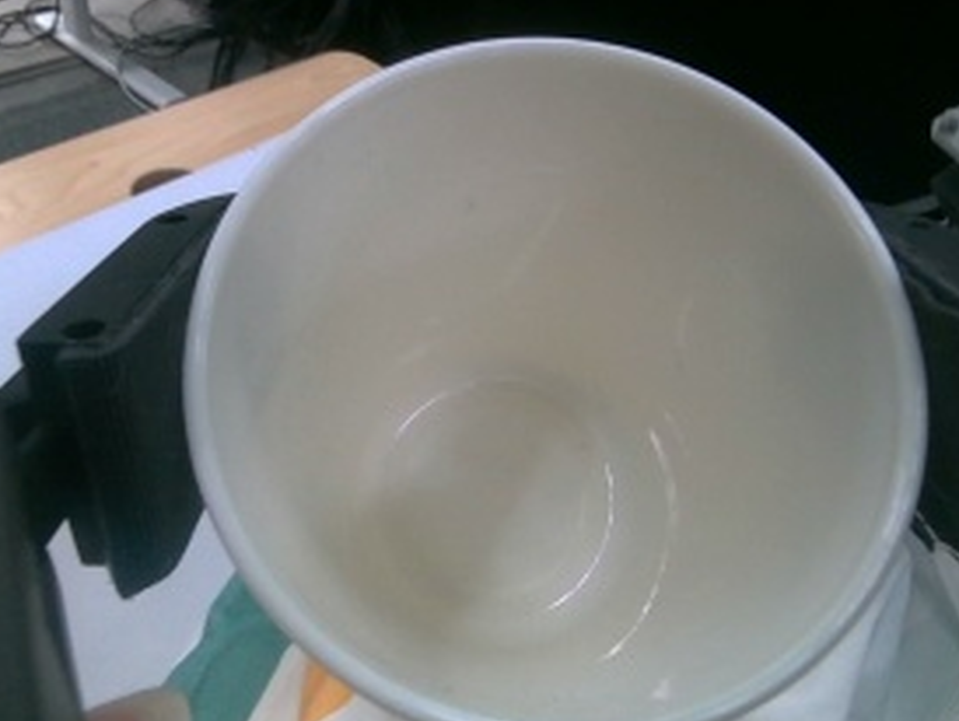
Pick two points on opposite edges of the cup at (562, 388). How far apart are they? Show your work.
Real size ≈ 7.7 cm
Opposite edges: (190, 388), (918, 388)
Size in pixels = 918 - 190 = 728 px
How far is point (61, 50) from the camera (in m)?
1.743
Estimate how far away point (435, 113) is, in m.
0.099
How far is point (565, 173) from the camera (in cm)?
10.8
